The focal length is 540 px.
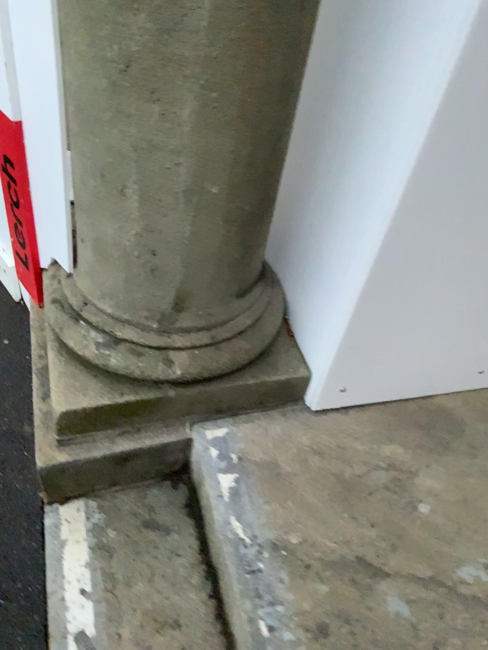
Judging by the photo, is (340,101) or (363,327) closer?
(340,101)

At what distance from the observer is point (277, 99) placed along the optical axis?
865 mm

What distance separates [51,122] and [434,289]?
31.6 inches

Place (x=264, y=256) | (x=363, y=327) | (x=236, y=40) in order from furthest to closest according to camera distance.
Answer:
(x=264, y=256) > (x=363, y=327) > (x=236, y=40)

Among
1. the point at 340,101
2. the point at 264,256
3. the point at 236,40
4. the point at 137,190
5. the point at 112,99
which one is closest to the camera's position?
the point at 236,40

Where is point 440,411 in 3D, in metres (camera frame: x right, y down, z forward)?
(0.49, 0.23, 1.34)

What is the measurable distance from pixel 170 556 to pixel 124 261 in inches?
25.1

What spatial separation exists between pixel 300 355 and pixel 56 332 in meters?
0.55

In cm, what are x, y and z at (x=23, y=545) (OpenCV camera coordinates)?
(-48, 50, 118)

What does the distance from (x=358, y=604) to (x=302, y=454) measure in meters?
0.32

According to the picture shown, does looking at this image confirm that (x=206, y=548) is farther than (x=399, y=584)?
Yes

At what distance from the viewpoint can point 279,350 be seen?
1.26m

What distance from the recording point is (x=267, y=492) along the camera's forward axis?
3.70ft

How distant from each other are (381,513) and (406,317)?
414 millimetres

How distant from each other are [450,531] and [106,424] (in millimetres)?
760

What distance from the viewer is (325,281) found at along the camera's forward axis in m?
1.16

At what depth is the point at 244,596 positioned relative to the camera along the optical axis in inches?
38.2

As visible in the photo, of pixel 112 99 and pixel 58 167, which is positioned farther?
pixel 58 167

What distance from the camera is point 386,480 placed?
46.6 inches

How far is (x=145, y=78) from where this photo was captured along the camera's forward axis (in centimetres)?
77

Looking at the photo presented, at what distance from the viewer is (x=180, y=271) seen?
1014 millimetres

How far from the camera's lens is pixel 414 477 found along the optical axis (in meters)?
1.20

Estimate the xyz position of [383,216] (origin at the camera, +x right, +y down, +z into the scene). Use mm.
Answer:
(244, -178, 931)
